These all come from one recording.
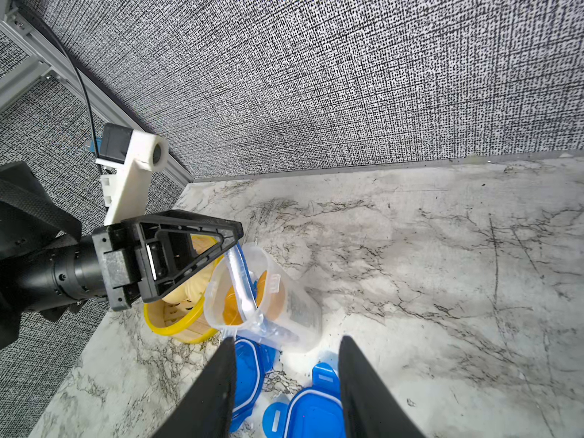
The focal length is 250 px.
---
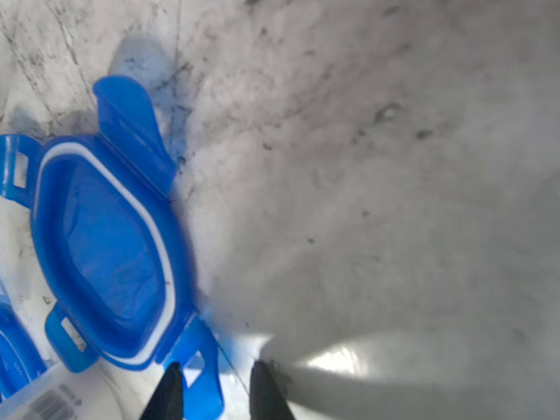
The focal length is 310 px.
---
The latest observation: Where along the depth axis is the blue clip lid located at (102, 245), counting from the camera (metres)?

0.106 m

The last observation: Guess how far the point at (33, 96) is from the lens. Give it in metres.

0.108 m

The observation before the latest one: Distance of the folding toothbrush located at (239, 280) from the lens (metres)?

0.223 m

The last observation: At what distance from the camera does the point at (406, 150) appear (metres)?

0.067 m

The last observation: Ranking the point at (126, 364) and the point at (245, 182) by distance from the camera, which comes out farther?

the point at (126, 364)

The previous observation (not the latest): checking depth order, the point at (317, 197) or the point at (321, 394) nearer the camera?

the point at (321, 394)

